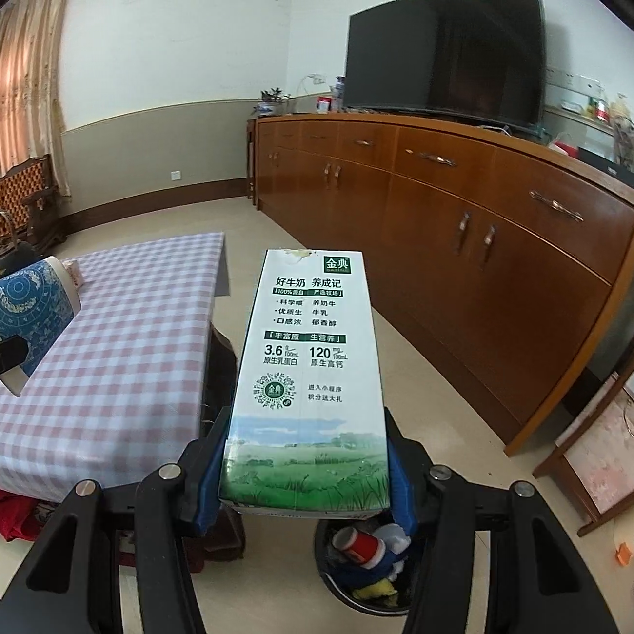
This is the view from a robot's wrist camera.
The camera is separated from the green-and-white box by 9.0 centimetres.
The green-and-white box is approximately 5.1 centimetres in width.
